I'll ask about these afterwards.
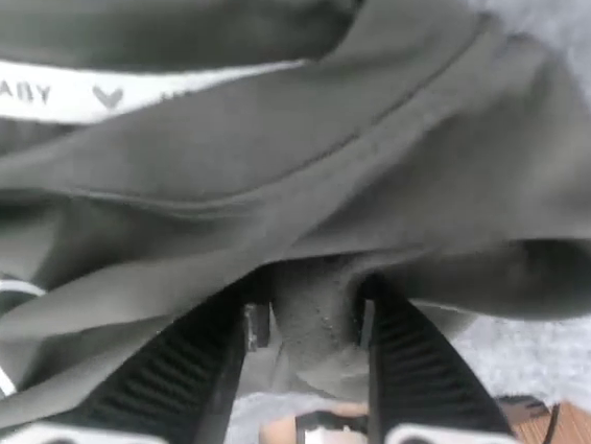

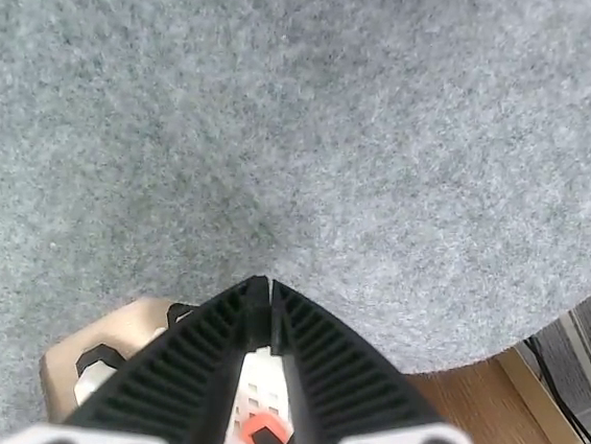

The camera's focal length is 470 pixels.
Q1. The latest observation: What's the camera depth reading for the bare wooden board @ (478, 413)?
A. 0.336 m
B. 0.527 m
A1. A

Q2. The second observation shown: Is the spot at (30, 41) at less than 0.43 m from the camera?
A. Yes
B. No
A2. A

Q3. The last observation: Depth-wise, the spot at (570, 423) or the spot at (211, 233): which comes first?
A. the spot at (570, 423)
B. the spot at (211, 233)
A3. B

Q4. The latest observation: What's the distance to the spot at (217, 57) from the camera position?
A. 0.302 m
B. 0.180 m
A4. B

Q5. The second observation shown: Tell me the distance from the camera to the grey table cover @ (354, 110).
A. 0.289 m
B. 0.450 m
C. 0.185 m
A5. C

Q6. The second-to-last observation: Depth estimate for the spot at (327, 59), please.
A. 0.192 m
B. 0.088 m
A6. B

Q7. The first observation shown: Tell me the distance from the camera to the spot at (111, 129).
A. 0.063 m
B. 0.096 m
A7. B

